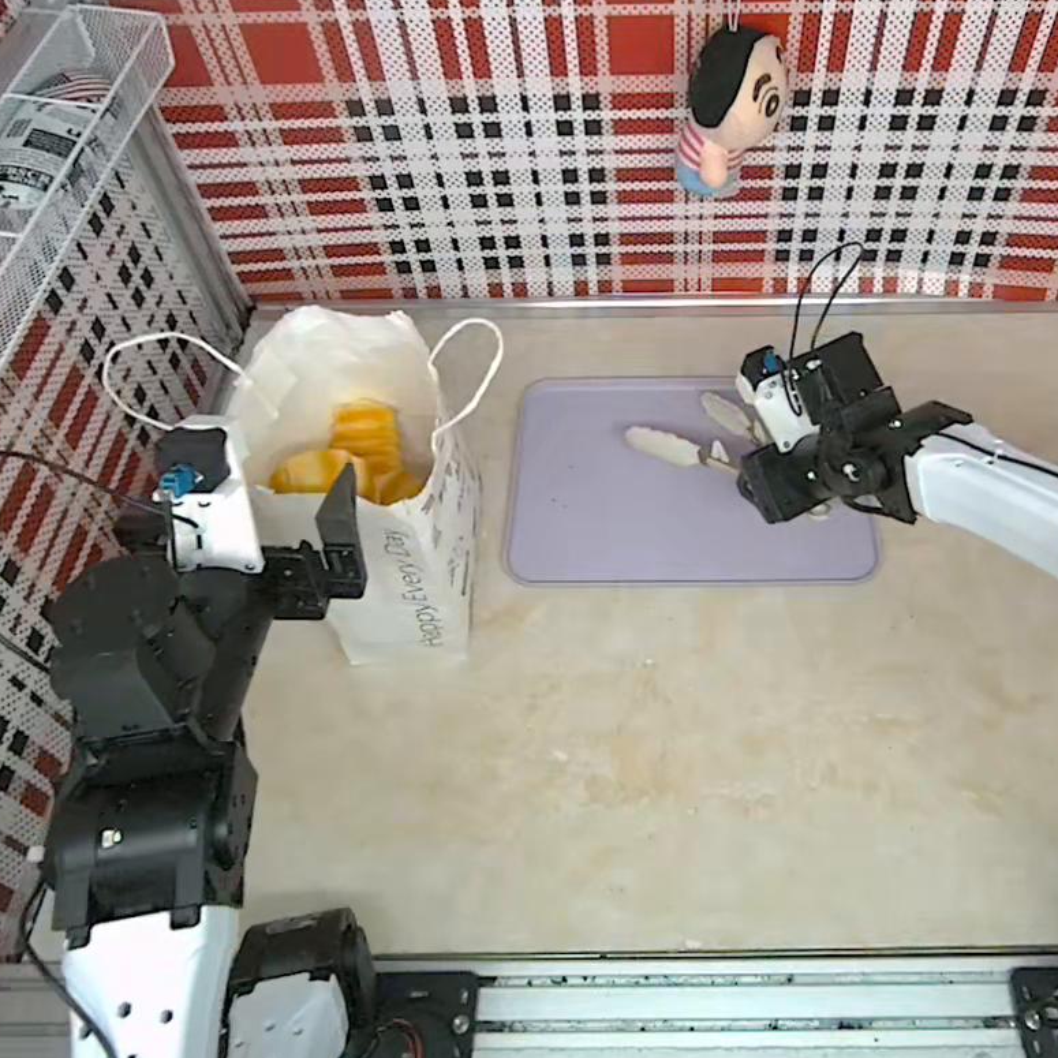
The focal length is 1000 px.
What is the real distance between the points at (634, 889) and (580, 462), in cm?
43.0
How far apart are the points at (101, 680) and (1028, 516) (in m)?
0.504
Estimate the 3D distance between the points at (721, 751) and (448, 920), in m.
0.262
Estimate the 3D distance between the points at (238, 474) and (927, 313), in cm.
94.2
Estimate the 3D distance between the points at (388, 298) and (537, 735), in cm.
63.0
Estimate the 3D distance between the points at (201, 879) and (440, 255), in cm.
87.7
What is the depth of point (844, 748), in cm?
89.0
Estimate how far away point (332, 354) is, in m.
0.917
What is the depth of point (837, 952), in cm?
79.6
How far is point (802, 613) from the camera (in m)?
0.980
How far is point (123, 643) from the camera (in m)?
0.463
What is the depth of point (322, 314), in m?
0.875
